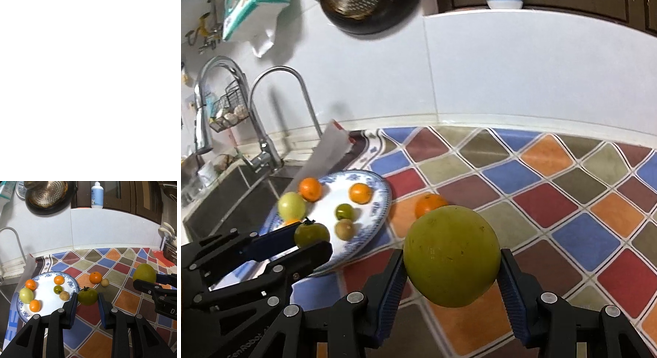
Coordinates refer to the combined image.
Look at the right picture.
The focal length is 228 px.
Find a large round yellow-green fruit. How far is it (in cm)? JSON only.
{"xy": [451, 256], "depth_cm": 9.5}
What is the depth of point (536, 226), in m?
0.259
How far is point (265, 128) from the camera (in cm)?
57.3
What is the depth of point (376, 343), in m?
0.063
